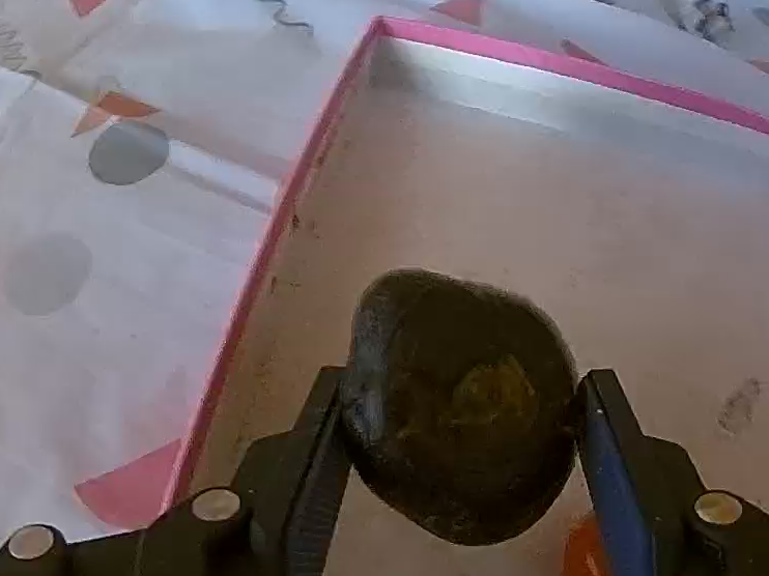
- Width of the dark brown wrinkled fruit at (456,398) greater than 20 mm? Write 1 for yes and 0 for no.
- 1
